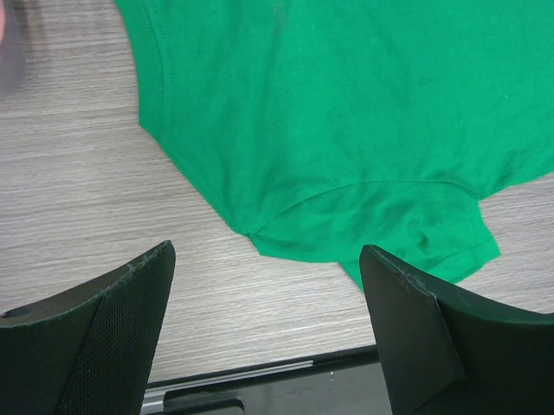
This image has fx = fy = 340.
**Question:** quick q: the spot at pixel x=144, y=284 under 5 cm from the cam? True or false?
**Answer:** false

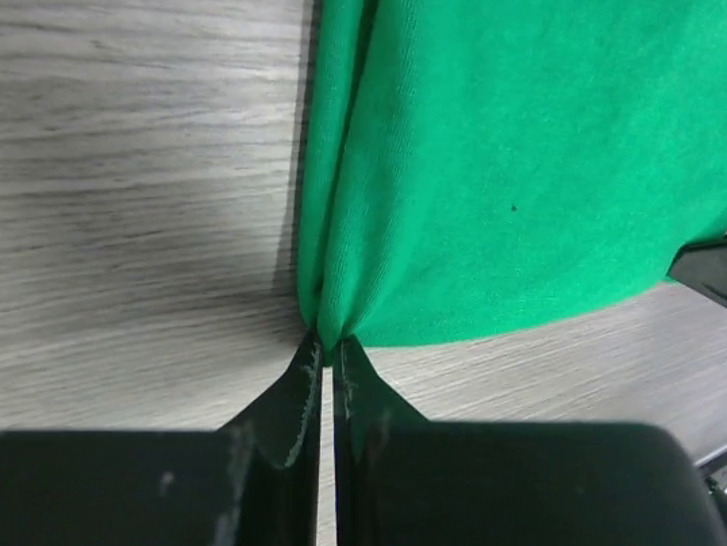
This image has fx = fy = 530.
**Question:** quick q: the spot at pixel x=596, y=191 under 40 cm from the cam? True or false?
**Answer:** true

